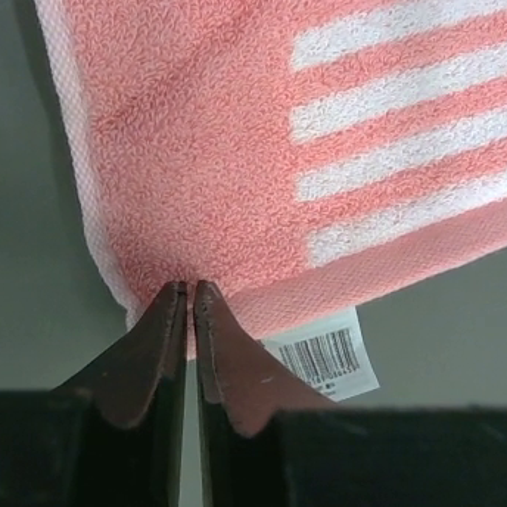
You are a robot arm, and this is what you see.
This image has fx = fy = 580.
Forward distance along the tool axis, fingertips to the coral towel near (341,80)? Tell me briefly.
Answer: About 4.1 cm.
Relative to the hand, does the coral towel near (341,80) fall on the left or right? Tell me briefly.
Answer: Right, I think.
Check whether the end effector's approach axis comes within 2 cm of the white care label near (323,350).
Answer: no
